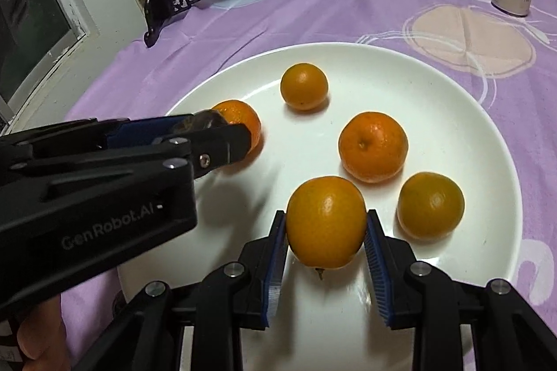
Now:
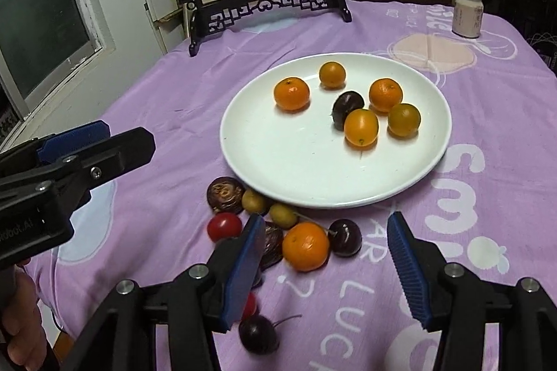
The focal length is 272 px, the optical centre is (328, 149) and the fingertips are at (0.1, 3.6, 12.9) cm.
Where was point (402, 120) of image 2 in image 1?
[430, 215]
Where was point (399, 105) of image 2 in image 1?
[416, 178]
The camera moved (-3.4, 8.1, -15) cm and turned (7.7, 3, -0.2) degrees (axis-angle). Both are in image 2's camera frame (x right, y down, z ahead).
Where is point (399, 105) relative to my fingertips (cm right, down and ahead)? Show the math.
Same point in image 1: (416, 178)
Lens distortion: small
Corrected for the turn = (416, 178) rotated by (-7.7, -3, 0.2) degrees = (402, 215)
Shift in y = 215 − 105 = 110 px
Pixels from centre = 215 − 149 = 66 px
Depth = (focal length × move down − pixels from centre × move ahead) / shift = (272 × 8.1 − 66 × (-15)) / 110 = (2203.2 − (-990)) / 110 = 3193.2 / 110 = 29.0 cm
Right of the camera ≈ 7.9 cm
Down from the camera ≈ -4.9 cm
Offset = (right, down, depth) − fingertips = (7.9, -4.9, 29.0) − (0.1, 3.6, 12.9) = (7.8, -8.5, 16.1) cm
Between the fingers? no
